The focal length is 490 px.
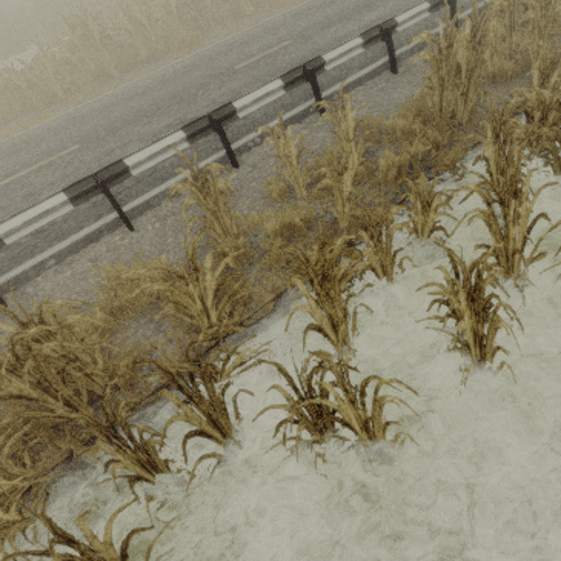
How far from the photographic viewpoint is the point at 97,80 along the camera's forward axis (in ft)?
54.5

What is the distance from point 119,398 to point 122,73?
14.0m

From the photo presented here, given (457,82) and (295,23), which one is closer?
(457,82)

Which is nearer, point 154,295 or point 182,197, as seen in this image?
point 154,295

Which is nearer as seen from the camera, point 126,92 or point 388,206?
point 388,206

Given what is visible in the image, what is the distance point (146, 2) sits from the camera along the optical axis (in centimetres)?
1647

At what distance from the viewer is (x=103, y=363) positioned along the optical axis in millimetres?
5536

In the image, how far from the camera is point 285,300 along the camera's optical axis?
607 cm

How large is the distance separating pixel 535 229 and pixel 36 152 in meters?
10.4

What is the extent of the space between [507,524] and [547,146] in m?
4.67

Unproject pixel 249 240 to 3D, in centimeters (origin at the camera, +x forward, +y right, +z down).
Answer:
(685, -37, -54)

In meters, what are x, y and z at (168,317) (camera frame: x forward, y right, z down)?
(6.13, -1.28, 0.45)

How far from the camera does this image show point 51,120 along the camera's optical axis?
547 inches

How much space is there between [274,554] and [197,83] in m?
10.9

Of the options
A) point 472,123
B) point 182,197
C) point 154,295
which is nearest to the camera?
point 154,295

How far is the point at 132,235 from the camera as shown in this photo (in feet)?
26.1

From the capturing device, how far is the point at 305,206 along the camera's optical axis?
23.2 ft

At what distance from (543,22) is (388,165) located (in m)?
3.96

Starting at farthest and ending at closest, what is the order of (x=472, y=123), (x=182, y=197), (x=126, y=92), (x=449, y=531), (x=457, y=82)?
(x=126, y=92)
(x=182, y=197)
(x=472, y=123)
(x=457, y=82)
(x=449, y=531)

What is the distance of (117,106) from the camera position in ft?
42.0

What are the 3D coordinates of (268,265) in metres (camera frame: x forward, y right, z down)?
(6.26, -0.11, -0.19)

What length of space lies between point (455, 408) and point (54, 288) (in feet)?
18.7

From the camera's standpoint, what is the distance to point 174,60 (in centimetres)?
1585
